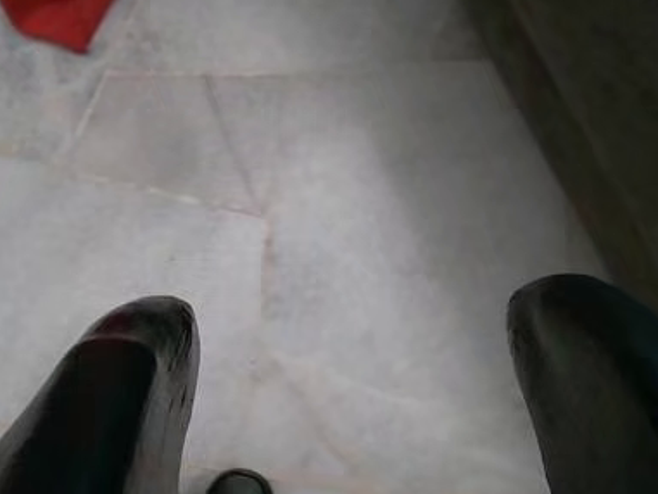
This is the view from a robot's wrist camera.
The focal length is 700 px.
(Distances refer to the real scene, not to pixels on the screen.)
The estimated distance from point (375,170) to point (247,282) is 166mm.
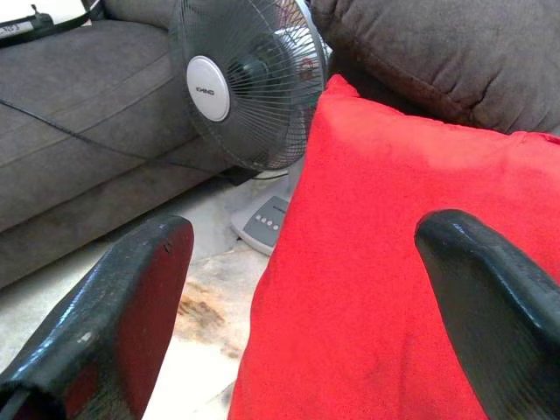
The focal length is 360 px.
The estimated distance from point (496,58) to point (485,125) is 55mm.
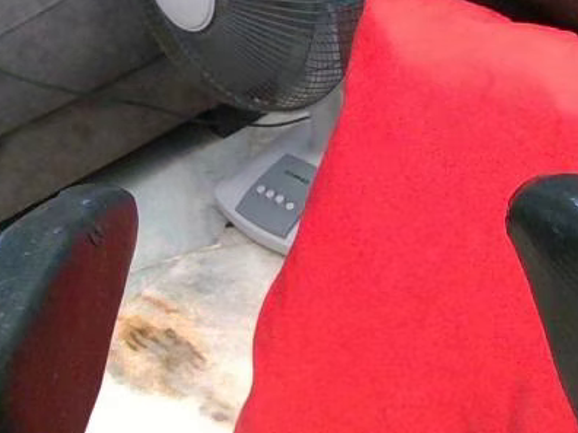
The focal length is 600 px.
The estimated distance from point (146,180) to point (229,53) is 444mm.
